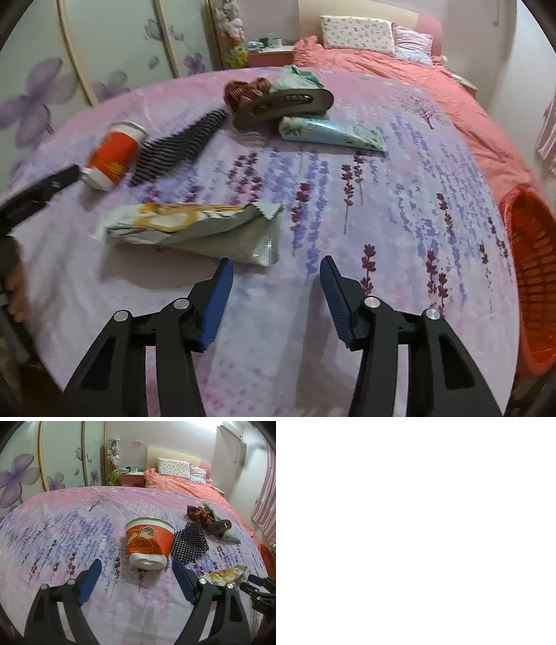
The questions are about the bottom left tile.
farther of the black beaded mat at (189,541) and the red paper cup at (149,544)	The black beaded mat.
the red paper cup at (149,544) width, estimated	7 cm.
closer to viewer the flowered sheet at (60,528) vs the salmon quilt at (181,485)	The flowered sheet.
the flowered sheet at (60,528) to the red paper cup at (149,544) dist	23 cm.
